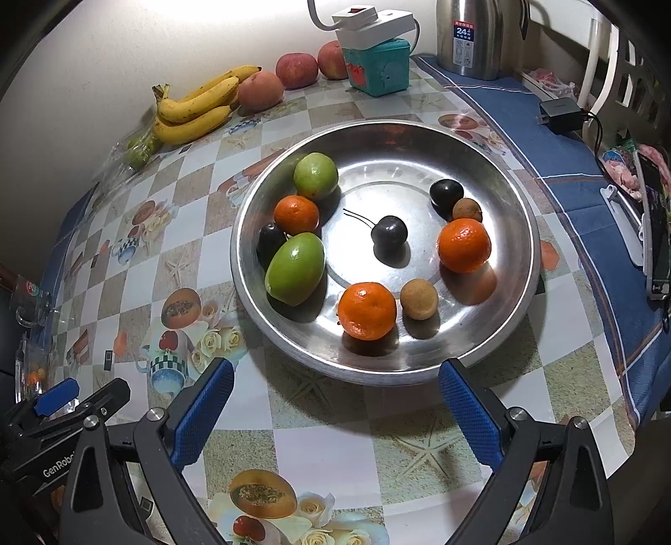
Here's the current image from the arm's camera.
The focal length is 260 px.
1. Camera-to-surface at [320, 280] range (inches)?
~7.7 in
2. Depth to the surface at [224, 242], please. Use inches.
~9.1 in
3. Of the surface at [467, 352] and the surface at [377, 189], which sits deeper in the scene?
the surface at [377, 189]
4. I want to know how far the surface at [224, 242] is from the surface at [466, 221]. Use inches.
~8.3 in
